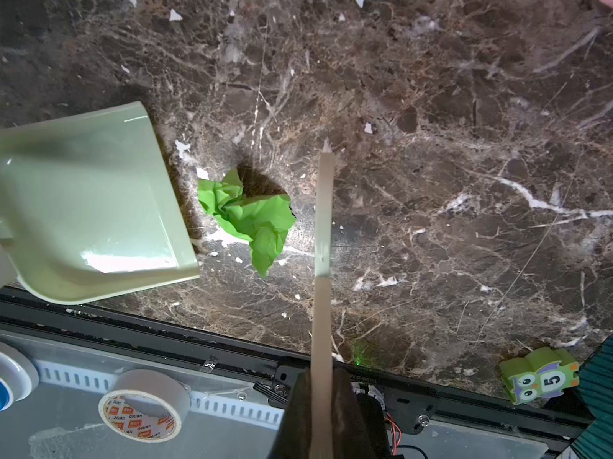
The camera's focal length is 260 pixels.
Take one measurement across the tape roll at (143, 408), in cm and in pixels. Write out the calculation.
True span: about 8.3 cm
Opposite edges: (109, 391), (182, 421)
Apparent span = sqrt((182 - 109)^2 + (421 - 391)^2) = 79 px
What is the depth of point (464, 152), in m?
0.204
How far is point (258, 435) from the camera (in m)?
0.347
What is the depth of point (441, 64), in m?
0.181
